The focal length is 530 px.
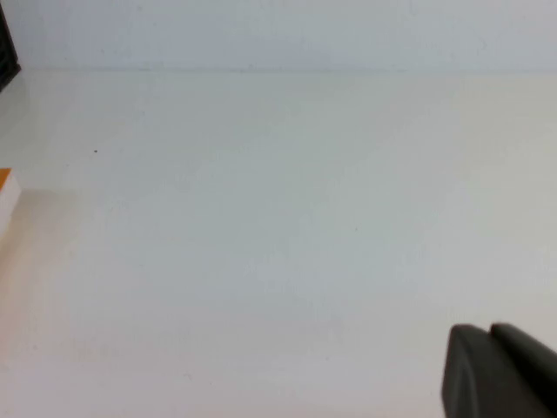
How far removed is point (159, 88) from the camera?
53.7cm

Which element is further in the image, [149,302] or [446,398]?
[149,302]

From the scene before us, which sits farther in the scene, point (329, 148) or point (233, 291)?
point (329, 148)

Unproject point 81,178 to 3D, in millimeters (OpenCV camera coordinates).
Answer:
(-153, -33, 416)

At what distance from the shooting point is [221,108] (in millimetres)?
508

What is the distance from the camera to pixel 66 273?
0.338 metres

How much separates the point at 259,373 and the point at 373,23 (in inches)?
15.89

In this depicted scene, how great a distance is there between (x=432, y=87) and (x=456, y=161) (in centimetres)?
13.7

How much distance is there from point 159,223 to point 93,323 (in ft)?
0.305

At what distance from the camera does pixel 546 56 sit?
0.571m

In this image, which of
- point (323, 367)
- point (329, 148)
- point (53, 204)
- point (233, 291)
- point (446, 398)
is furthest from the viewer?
point (329, 148)

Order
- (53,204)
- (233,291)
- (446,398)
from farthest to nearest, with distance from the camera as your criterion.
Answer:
(53,204), (233,291), (446,398)

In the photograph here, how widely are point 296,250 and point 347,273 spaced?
39 mm

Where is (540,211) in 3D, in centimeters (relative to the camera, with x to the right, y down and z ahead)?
(19.6, -0.7, 39.7)

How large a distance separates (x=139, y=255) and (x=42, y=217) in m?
0.086

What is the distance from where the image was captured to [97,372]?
0.283 metres

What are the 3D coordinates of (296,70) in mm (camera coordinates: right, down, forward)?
(21, -165, 579)

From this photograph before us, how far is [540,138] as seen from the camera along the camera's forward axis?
476mm

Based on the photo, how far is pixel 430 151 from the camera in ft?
1.497

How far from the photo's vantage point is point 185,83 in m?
0.548

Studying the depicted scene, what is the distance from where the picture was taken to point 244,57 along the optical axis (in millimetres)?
571

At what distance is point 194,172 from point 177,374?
0.613 ft

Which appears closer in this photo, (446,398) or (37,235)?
(446,398)
